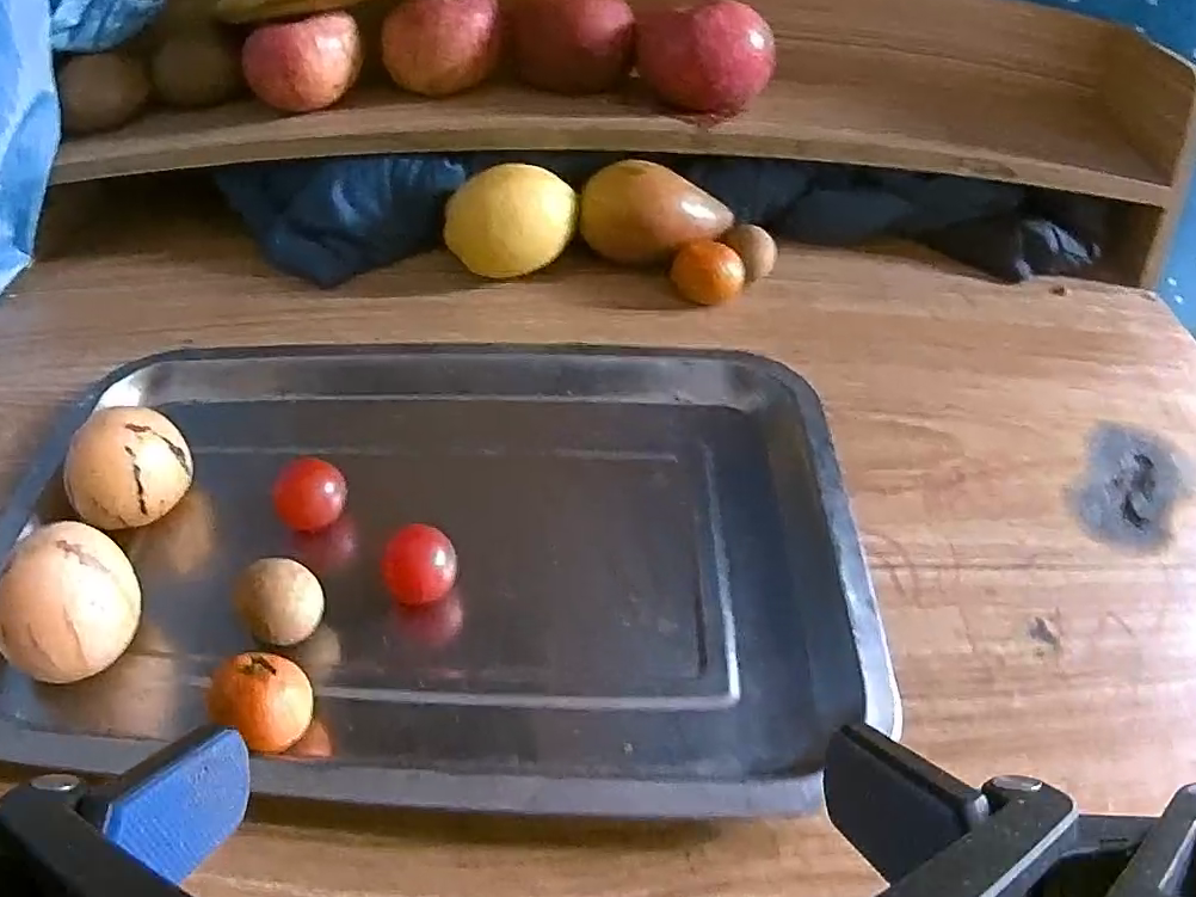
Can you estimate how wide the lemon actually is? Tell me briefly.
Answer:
6.0cm, roughly.
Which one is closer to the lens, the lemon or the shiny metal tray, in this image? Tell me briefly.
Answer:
The nearer one is the shiny metal tray.
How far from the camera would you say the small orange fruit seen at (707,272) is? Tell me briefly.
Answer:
About 38.6cm.
